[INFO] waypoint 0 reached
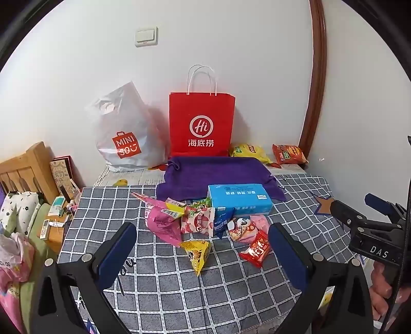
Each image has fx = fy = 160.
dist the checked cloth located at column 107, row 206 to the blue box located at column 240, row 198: 365 mm
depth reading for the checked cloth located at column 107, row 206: 391 mm
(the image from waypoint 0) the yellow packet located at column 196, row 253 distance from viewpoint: 255 mm
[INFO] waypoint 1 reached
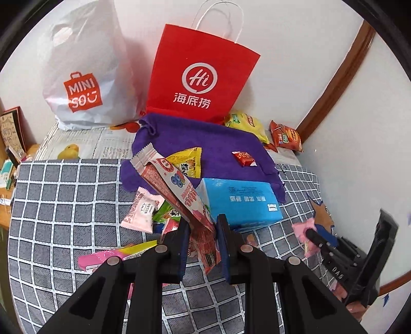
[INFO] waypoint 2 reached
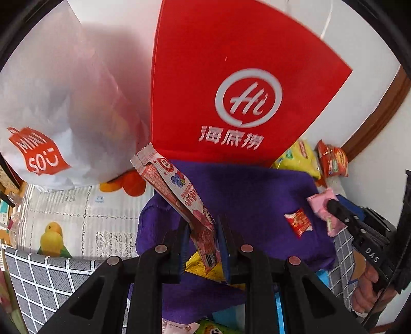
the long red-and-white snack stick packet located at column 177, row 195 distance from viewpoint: 97 mm
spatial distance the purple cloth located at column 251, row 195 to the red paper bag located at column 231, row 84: 193 mm
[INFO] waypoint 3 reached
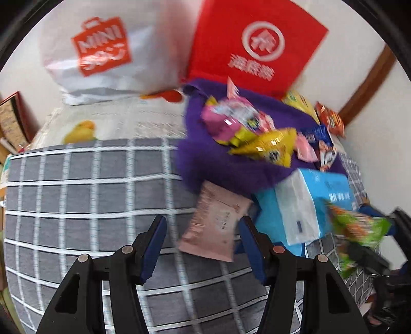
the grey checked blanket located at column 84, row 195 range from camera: 135 mm
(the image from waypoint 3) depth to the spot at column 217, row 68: 247 mm
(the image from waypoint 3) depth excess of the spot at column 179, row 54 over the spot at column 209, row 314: 120 mm
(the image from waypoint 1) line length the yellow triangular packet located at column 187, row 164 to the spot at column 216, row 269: 192 mm
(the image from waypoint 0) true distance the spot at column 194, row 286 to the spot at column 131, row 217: 235 mm
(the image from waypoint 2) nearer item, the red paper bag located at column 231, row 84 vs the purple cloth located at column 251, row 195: the red paper bag
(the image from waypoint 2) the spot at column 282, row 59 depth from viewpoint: 112 mm
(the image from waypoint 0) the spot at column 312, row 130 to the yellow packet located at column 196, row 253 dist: 817 mm
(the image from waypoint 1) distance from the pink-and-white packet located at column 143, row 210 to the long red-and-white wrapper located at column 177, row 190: 163 mm
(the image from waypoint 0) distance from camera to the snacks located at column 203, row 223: 341 mm
